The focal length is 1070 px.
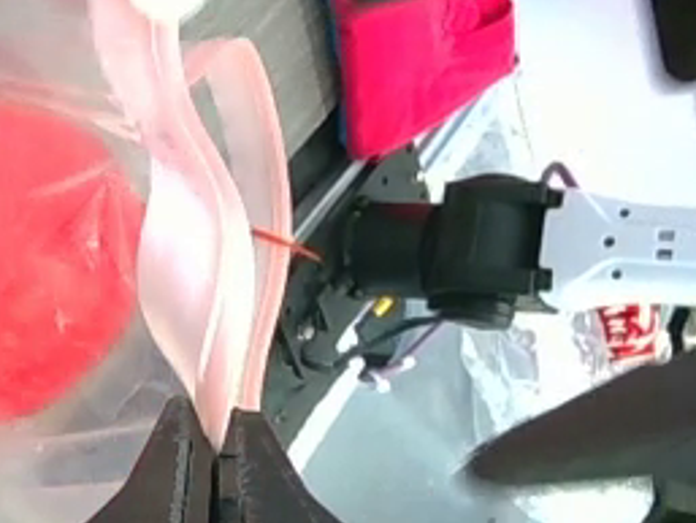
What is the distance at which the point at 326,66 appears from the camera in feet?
2.253

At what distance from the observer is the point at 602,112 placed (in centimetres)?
94.1

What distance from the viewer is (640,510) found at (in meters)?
1.188

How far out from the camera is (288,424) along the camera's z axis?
26.08 inches

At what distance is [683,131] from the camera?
3.012 ft

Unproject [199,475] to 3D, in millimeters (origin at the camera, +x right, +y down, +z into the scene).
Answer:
(-16, 23, 113)

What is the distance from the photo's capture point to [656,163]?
3.112 feet

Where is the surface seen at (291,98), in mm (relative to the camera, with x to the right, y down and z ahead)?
(-36, -99, 656)

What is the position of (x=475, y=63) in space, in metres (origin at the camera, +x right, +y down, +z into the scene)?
(0.091, -0.144, 0.795)

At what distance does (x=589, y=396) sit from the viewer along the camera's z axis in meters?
0.224

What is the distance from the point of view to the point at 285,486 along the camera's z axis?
0.109 m

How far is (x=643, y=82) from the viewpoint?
908 mm

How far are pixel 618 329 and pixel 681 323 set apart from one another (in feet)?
1.652

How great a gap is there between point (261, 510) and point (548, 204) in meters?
0.542

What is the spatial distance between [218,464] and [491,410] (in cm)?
78.8
